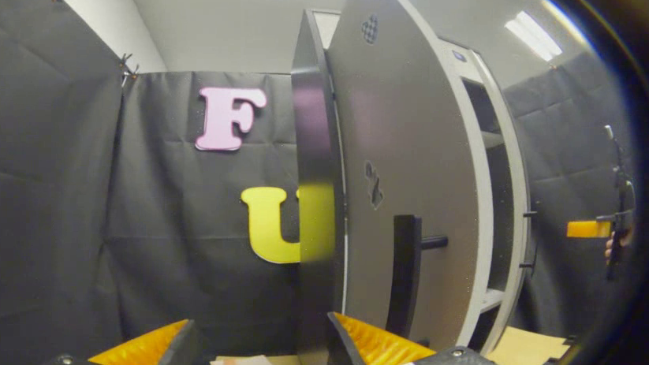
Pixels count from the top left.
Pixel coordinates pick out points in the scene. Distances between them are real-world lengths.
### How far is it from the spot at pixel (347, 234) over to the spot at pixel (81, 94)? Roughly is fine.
Roughly 103 cm in a straight line.

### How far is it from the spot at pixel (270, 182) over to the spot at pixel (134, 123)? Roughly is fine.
Roughly 68 cm in a straight line.

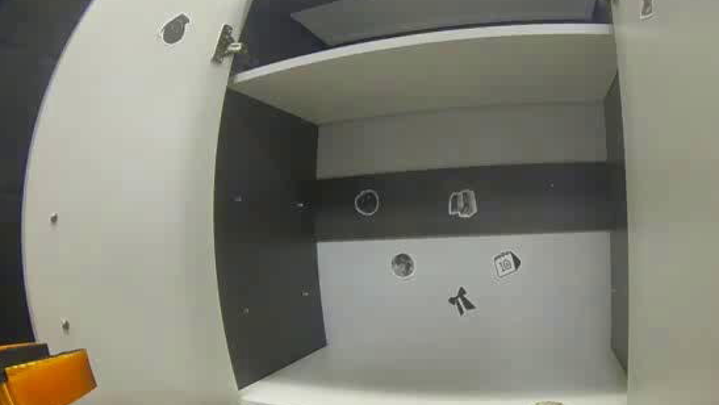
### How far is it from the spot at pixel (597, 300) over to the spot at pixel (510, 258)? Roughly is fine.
Roughly 16 cm in a straight line.

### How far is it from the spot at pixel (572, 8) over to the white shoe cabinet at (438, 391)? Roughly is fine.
Roughly 64 cm in a straight line.

